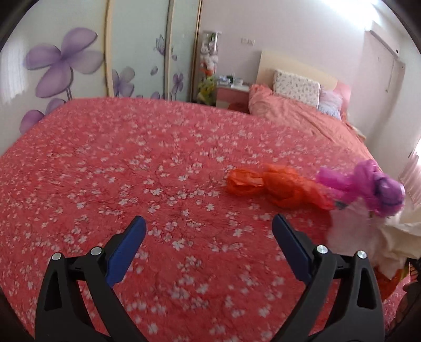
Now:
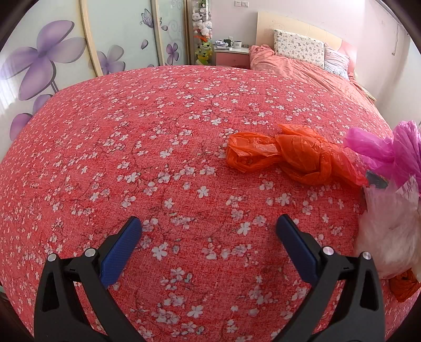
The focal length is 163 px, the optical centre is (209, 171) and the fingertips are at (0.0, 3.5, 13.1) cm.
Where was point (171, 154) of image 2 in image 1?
[187, 179]
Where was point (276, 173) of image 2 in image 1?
[262, 199]
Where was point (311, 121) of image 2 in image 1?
[293, 162]
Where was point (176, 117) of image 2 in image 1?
[190, 151]
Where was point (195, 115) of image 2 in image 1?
[205, 151]
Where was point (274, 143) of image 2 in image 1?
[261, 177]
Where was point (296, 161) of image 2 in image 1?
[276, 191]
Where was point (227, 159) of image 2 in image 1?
[228, 187]
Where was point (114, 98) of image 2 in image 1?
[134, 123]
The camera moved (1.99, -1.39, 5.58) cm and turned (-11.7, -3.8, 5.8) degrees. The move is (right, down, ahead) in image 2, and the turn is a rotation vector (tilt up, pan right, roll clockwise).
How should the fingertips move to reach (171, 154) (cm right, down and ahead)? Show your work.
In image 1: (187, 179)
Lens distortion: small
Corrected for the turn = (187, 179) rotated by (11.7, 3.8, -5.8) degrees = (197, 147)
Disparity in x = 197 − 171 = 26 px
Pixels from centre = 197 − 209 = -12 px
Depth = (focal length × move right − pixels from centre × move ahead) ÷ disparity = (163 × 1.99 − (-12) × 5.58) ÷ 26 = (324.37 − (-66.96)) ÷ 26 = 391.33 ÷ 26 = 15.1 cm
Right of the camera = (x − centre x) × depth ÷ focal length = (171 − 209) × 15.1 ÷ 163 = -3.5 cm
Down from the camera = (y − centre y) × depth ÷ focal length = (154 − 171) × 15.1 ÷ 163 = -1.6 cm
From the fingertips = (right, down, depth) − fingertips = (-3.5, -1.6, 15.1) − (0.0, 3.5, 13.1) = (-3.5, -5.1, 2.0) cm
Would closing now pinch that exact spot? no
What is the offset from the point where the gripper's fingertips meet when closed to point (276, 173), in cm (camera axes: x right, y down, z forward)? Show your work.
In image 1: (262, 199)
Lens distortion: small
Corrected for the turn = (262, 199) rotated by (11.7, 3.8, -5.8) degrees = (275, 160)
Disparity in y = 160 − 173 = -13 px
Pixels from centre = 160 − 171 = -11 px
Depth = (focal length × move down − pixels from centre × move ahead) ÷ disparity = (163 × (-1.39) − (-11) × 5.58) ÷ (-13) = (-226.57 − (-61.38)) ÷ (-13) = -165.19 ÷ (-13) = 12.7 cm
Right of the camera ≈ 5.6 cm
Down from the camera ≈ 0.1 cm
From the fingertips = (right, down, depth) − fingertips = (5.6, 0.1, 12.7) − (0.0, 3.5, 13.1) = (5.6, -3.4, -0.4) cm
Would closing now pinch that exact spot? no
